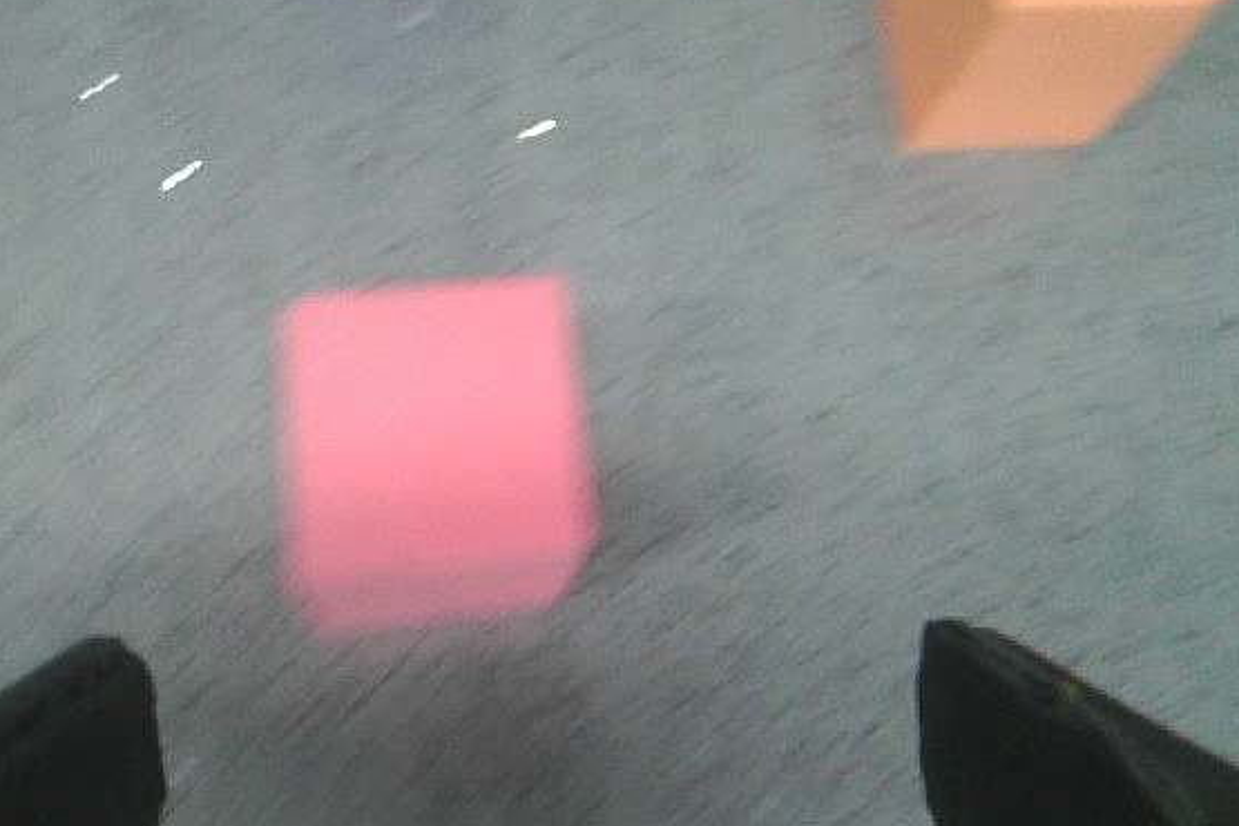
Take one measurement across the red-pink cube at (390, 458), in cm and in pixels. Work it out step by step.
True span ≈ 6.3 cm
Edges: (284, 468), (586, 441)
Span in the image = √((586 - 284)² + (468 - 441)²) = 303 px
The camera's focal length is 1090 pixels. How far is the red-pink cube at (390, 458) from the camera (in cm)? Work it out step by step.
Distance = focal length × true span / span in the image = 1090 × 6.3 / 303 = 22.7 cm
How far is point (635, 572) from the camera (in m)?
0.285
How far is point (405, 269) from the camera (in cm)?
30.7
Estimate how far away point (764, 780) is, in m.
0.271
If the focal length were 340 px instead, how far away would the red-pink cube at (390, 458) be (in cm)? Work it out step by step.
Distance = focal length × true span / span in the image = 340 × 6.3 / 303 = 7.1 cm
